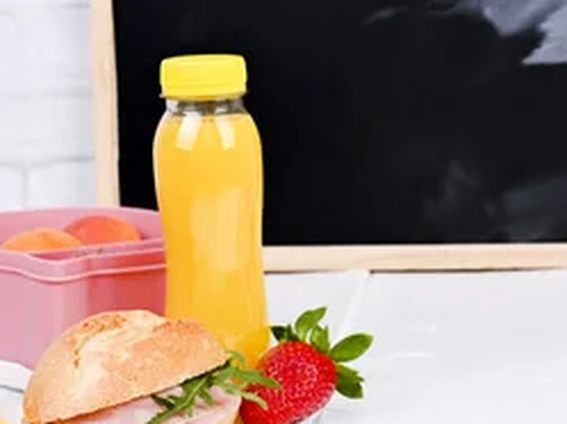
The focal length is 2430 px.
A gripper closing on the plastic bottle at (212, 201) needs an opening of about 4.9 centimetres.
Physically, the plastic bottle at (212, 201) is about 14.0 centimetres in length.
